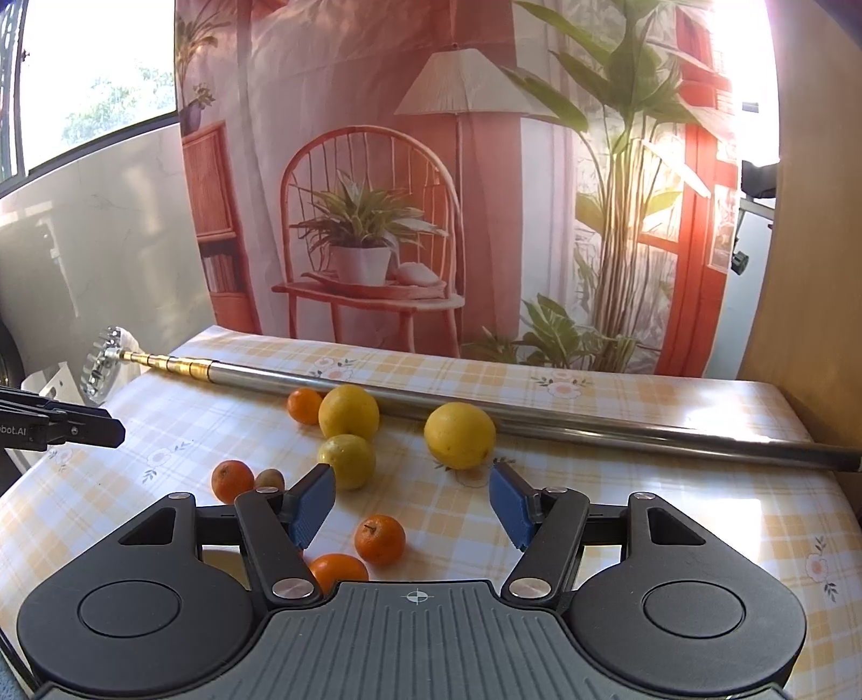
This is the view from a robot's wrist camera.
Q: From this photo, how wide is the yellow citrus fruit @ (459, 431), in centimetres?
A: In reality, the yellow citrus fruit @ (459, 431) is 5.7 centimetres wide.
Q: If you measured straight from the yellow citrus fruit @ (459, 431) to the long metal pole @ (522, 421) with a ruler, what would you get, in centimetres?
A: The yellow citrus fruit @ (459, 431) and the long metal pole @ (522, 421) sit about 7.3 centimetres from each other.
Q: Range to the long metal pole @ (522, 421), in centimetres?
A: The long metal pole @ (522, 421) appears at a camera distance of 35.0 centimetres.
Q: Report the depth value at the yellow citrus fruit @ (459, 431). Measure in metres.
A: From the viewpoint of this photo, the yellow citrus fruit @ (459, 431) is 0.311 metres away.
